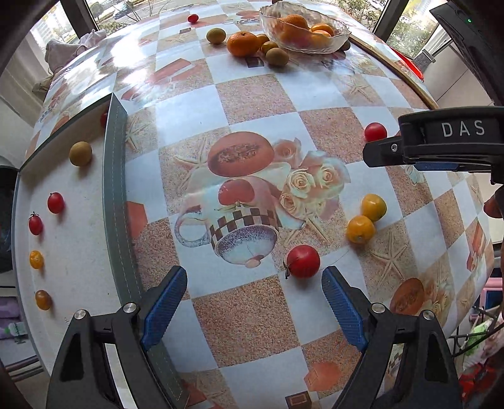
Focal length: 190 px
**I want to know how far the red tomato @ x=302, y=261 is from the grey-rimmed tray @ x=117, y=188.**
~14.7 centimetres

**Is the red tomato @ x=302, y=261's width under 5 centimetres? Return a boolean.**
True

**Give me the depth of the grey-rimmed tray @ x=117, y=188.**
~12.5 centimetres

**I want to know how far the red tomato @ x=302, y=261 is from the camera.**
~11.8 centimetres

